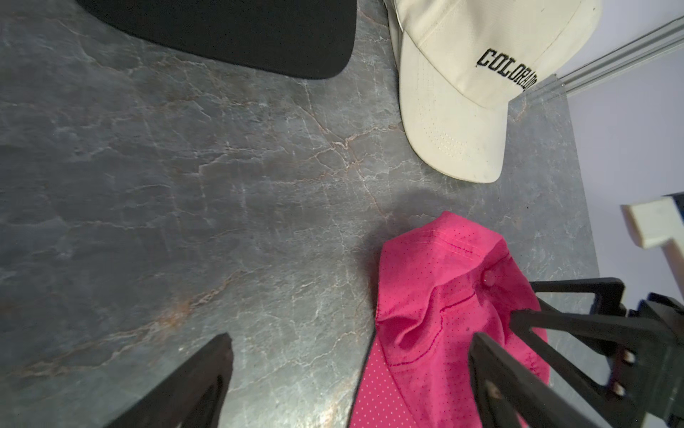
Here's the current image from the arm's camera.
The camera depth at point (572, 159) is 48.2 cm.
The camera is separated from point (148, 355) by 11.7 cm.
Between point (271, 124) and point (179, 193), the one that comes first in depth is point (179, 193).
Between point (221, 137) and point (85, 283), the lens is nearest to point (85, 283).
Seen from the camera, point (579, 230) lies at a depth of 44.2 cm.
Straight-line distance, point (271, 124) to point (179, 193): 7.1 cm.
